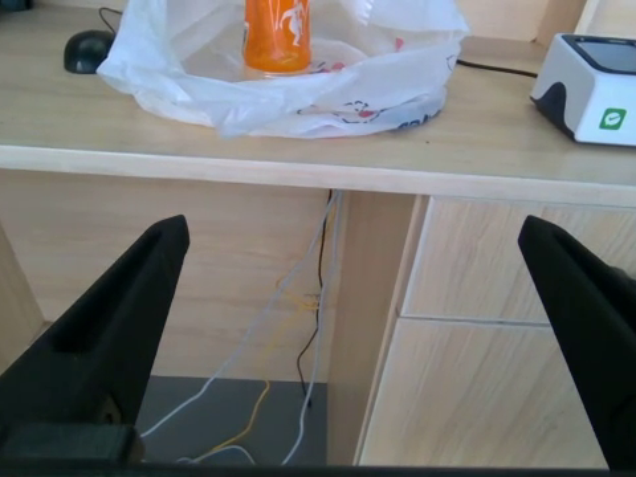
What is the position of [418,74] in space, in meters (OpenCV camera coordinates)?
(0.085, -0.139, 0.370)

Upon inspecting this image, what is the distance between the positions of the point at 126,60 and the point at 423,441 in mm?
510

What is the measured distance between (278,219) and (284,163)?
1.905ft

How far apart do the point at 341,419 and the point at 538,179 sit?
60.5cm

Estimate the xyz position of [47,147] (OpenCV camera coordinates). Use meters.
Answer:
(-0.194, -0.065, 0.312)

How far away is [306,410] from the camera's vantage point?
113.3 cm

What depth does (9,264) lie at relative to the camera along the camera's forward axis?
966mm

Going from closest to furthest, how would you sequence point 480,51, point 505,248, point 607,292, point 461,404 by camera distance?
point 607,292 < point 505,248 < point 461,404 < point 480,51

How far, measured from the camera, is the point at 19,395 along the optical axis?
0.070 m

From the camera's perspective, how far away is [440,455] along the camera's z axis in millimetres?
550

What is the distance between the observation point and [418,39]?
0.455 meters

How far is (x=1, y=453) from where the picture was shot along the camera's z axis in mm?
61

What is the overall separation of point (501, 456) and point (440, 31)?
518 mm

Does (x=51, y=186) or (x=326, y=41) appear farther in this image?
(x=51, y=186)

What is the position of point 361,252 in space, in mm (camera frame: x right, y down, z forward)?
(60, 21, 615)

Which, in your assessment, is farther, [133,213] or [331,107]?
[133,213]

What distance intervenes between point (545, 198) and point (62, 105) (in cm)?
40.2

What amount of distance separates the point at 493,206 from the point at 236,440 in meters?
0.987

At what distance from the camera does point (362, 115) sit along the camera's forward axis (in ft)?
1.105

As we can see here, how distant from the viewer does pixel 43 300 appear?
3.557 feet

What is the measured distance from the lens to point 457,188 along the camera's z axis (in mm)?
320

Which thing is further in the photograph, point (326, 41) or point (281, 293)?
point (281, 293)

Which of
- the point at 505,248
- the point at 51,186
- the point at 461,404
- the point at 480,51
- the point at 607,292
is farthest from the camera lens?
the point at 51,186
